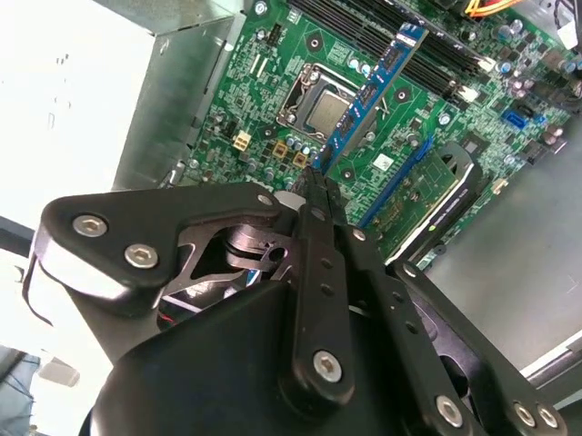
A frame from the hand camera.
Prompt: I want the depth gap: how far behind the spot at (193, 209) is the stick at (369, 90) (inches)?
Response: 3.4

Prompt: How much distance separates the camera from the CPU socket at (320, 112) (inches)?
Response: 10.8

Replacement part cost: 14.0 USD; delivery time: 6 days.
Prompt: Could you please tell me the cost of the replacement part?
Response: The replacement part costs 14.0 USD.

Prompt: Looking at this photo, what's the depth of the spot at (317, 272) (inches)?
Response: 3.6

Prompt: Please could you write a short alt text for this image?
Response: A black robotic gripper holds a blue memory module above a green motherboard in an open computer case.

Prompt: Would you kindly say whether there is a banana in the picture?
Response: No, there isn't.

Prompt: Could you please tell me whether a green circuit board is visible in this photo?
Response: Yes, a green circuit board is visible inside a metal case.

